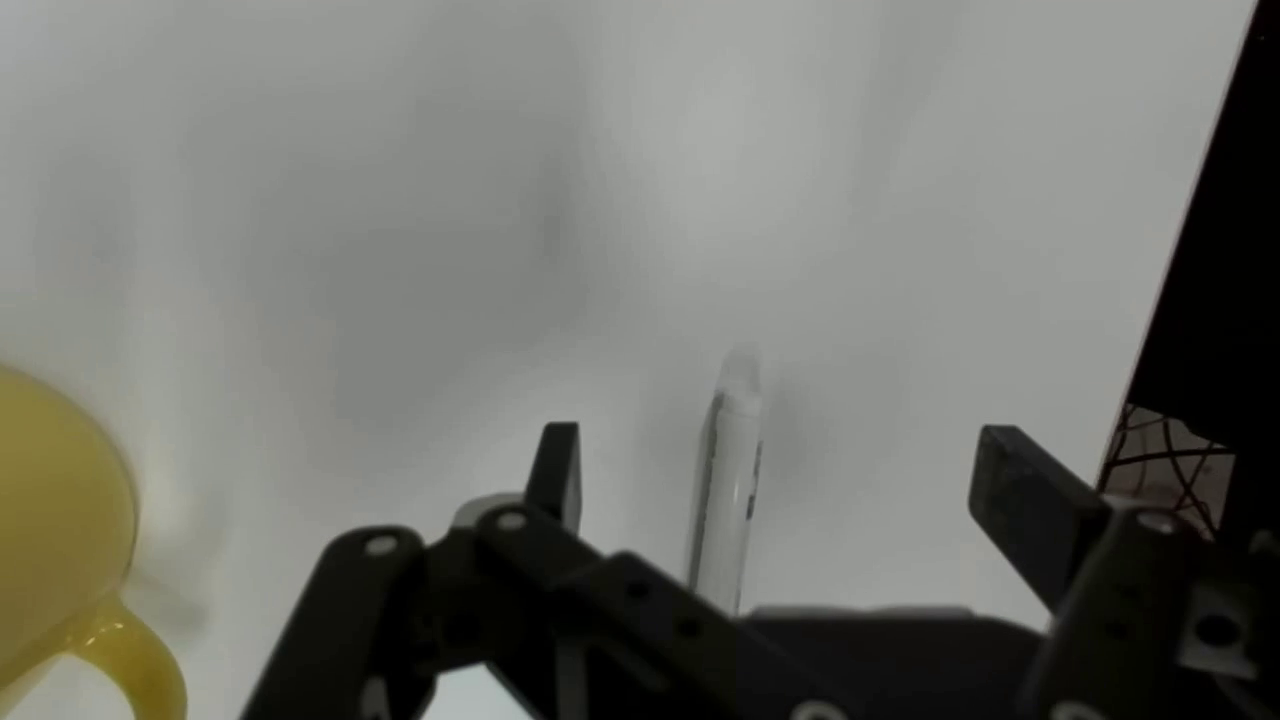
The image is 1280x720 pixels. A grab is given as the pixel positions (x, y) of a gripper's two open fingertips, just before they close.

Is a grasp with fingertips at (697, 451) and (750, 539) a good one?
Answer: No

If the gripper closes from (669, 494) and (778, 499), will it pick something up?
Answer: Yes

